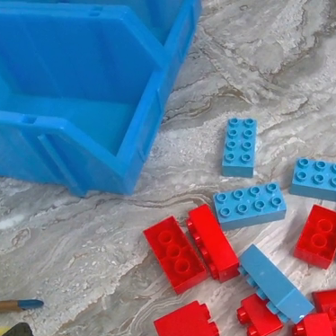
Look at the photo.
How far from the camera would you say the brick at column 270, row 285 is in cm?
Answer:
The depth is 26.0 cm.
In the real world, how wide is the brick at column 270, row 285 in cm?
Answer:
That'd be about 2.2 cm.
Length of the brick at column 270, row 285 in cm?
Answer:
About 6.9 cm.
